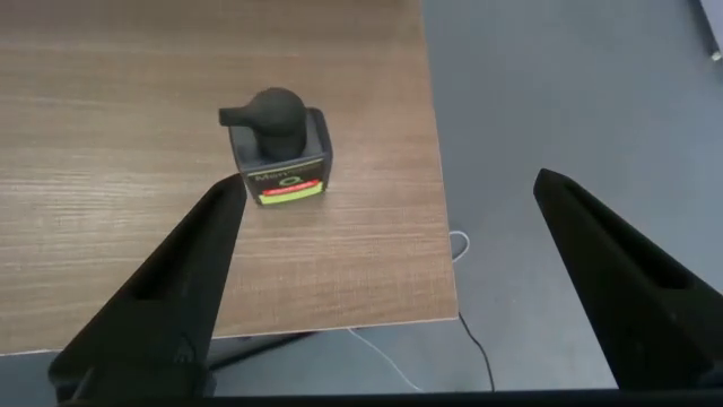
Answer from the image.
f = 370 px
depth to the spot at (x=33, y=72) (inches):
12.8
the spot at (x=373, y=245) depth from viewpoint (inches):
13.2
distance from camera to the spot at (x=279, y=295) (inches):
12.3
estimated depth of the spot at (x=372, y=129) (inches):
14.5
the spot at (x=368, y=170) distance from viewpoint (inches):
14.0
